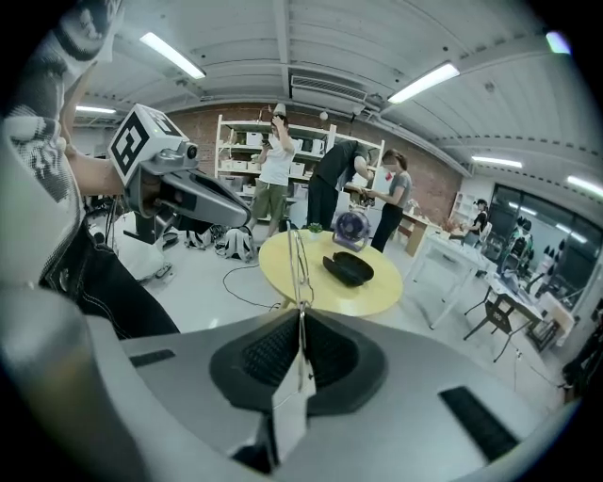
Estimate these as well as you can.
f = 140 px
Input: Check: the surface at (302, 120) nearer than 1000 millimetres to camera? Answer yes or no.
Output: no
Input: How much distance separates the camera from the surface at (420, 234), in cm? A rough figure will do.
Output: 229 centimetres
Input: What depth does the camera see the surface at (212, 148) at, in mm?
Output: 2523 millimetres
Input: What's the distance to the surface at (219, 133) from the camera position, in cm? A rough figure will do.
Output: 192 centimetres
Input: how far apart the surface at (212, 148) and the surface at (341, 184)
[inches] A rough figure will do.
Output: 120 inches
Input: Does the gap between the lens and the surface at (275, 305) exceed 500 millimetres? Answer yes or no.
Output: yes
